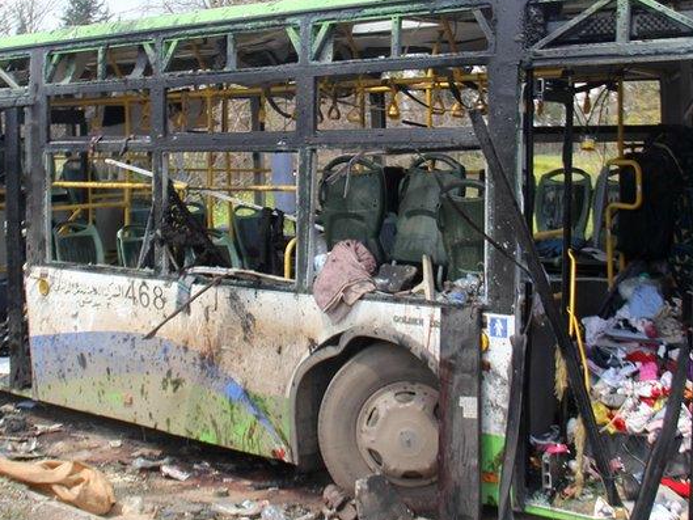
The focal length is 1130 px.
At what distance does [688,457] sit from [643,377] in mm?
619

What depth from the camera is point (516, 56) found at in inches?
209

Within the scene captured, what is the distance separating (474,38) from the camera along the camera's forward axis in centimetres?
670

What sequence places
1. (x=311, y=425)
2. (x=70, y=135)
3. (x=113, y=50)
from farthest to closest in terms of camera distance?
(x=70, y=135) → (x=113, y=50) → (x=311, y=425)

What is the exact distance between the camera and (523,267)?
5322 millimetres

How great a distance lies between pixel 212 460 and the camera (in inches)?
295

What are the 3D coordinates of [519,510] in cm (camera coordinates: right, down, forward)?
(83, 120, 539)

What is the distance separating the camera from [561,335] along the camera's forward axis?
17.1ft

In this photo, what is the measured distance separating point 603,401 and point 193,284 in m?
2.62

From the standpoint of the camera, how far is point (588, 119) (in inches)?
294

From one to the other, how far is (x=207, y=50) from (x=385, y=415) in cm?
280

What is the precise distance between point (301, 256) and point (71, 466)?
1774 mm

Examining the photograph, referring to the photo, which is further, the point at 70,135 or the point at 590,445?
the point at 70,135

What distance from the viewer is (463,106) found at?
653 cm

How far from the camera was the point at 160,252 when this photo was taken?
23.2ft

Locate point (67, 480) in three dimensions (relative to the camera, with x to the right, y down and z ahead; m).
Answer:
(-1.55, 1.22, 6.19)

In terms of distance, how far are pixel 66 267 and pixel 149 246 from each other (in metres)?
0.90

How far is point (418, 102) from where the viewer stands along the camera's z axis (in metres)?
7.49

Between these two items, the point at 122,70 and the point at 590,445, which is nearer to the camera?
the point at 590,445

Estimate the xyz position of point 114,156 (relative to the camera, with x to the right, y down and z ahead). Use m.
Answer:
(-1.61, -0.72, 7.78)

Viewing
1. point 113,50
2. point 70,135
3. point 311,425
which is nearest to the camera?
point 311,425

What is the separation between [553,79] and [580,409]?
83.7 inches

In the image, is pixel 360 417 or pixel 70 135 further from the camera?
pixel 70 135
